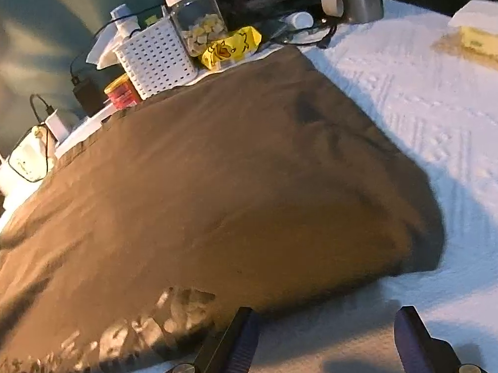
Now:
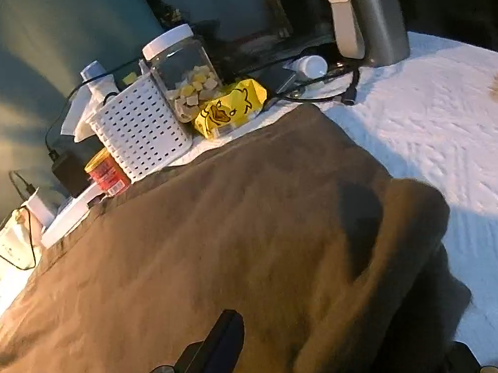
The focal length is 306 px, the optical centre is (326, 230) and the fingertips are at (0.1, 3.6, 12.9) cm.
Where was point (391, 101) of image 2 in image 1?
[353, 46]
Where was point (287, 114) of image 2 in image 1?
[274, 52]
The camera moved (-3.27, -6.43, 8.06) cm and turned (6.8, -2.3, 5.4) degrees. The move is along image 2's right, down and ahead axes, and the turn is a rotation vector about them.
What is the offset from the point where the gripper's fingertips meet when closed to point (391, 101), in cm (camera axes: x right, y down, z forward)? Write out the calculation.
Same point in image 1: (353, 46)
Lens distortion: too large to triangulate
Estimated depth ≈ 26.0 cm
Right of the camera ≈ 6.0 cm
Down from the camera ≈ -12.0 cm
Offset = (right, down, depth) − fingertips = (6.0, -12.0, 26.0) − (0.1, 3.6, 12.9) = (5.9, -15.6, 13.1) cm
Between the fingers? no
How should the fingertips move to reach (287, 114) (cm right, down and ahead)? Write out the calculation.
Same point in image 1: (274, 52)
Lens distortion: too large to triangulate
Estimated depth ≈ 27.2 cm
Right of the camera ≈ -3.7 cm
Down from the camera ≈ -11.0 cm
Offset = (right, down, depth) − fingertips = (-3.7, -11.0, 27.2) − (0.1, 3.6, 12.9) = (-3.8, -14.6, 14.3) cm
Between the fingers? no
